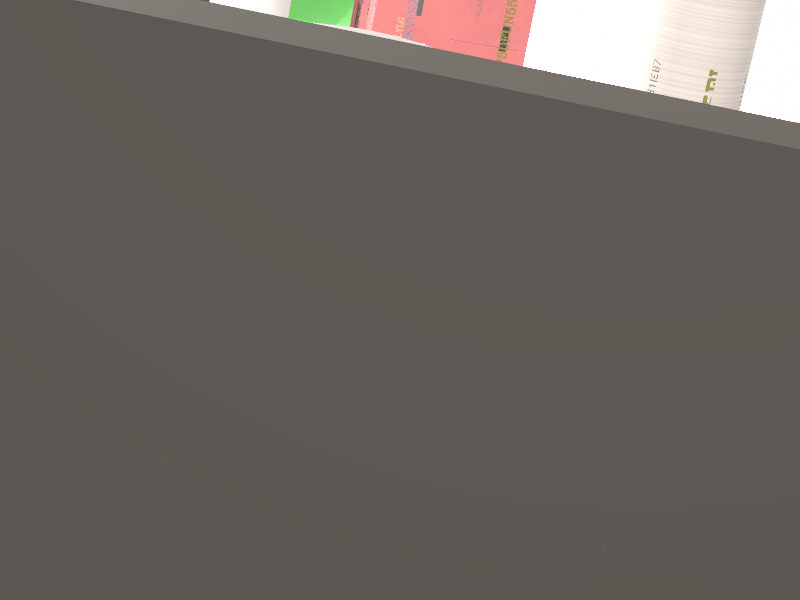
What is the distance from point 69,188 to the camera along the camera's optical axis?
340 millimetres

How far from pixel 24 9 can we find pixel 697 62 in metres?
0.670

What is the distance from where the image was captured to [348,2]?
1.140 metres

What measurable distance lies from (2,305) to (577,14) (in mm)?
1146

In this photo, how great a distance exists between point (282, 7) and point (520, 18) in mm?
133

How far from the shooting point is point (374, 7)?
2.693 feet

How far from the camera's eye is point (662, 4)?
38.18 inches

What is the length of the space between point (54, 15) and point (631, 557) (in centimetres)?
12.7

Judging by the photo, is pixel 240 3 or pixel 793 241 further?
pixel 240 3

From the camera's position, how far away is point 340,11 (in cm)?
114.0

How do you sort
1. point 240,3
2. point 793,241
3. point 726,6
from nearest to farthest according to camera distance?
1. point 793,241
2. point 240,3
3. point 726,6

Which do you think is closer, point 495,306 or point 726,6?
point 495,306

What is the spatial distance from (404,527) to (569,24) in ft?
3.592

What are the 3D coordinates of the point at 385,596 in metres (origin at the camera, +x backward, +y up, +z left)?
(-0.355, -0.049, 0.002)

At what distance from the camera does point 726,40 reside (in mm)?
970

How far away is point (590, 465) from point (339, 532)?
43 millimetres

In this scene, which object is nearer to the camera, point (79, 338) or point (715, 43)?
point (79, 338)

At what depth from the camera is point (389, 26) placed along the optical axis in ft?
2.683

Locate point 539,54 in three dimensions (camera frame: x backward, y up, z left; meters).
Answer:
(-1.300, 0.150, -0.085)

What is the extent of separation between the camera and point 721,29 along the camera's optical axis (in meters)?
0.967

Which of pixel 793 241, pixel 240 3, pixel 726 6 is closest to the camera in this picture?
pixel 793 241

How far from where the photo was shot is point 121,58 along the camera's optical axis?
1.092 feet

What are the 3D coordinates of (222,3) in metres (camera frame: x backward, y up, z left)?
(-0.893, 0.124, 0.074)
